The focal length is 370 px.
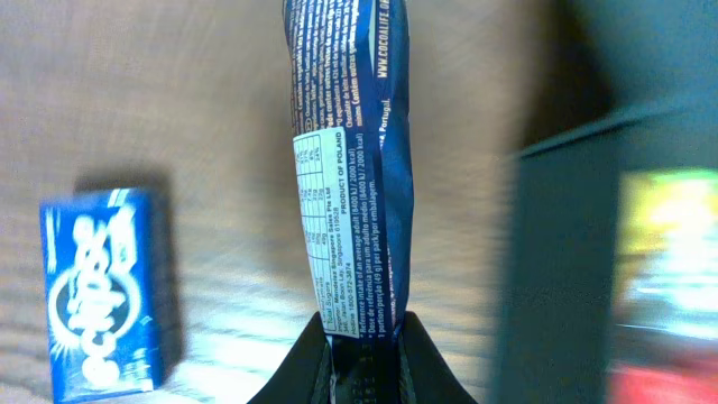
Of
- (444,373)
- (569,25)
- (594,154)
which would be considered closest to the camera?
(444,373)

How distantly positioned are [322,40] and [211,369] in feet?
0.495

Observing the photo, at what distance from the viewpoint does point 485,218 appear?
182 millimetres

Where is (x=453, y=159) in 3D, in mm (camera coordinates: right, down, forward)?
(46, -21, 181)

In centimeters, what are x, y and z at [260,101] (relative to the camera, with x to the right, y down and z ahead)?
(-4.7, -4.7, 16.9)

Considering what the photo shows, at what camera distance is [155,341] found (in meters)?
0.139

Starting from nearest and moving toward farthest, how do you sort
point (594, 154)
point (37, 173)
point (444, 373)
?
point (444, 373), point (594, 154), point (37, 173)

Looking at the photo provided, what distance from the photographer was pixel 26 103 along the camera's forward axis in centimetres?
15.5

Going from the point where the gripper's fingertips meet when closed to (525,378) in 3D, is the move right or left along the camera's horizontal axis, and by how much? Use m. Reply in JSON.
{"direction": "right", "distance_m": 0.069}

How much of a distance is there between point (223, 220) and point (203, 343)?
0.055 metres

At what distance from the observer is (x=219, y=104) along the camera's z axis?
16.7 cm

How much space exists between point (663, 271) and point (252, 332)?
167 mm

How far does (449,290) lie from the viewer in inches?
7.00

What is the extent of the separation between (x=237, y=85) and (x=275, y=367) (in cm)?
13.0

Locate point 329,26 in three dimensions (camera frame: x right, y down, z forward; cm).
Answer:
(-0.6, -3.4, 7.1)

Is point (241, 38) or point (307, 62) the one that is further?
point (241, 38)

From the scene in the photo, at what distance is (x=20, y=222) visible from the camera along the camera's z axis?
0.153m

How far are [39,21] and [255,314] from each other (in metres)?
0.159

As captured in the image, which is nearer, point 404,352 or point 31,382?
point 404,352

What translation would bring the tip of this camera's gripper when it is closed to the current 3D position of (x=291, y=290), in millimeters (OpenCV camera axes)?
(-31, 7, 72)

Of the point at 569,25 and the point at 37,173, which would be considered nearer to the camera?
the point at 37,173

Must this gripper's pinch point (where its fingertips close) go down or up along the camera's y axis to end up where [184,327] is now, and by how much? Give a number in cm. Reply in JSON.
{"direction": "down", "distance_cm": 2.1}

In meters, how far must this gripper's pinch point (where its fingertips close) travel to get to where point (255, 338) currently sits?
0.088

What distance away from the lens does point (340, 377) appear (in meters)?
0.075

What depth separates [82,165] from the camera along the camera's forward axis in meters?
0.157

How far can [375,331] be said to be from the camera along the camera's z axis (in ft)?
0.233

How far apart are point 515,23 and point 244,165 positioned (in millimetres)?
157
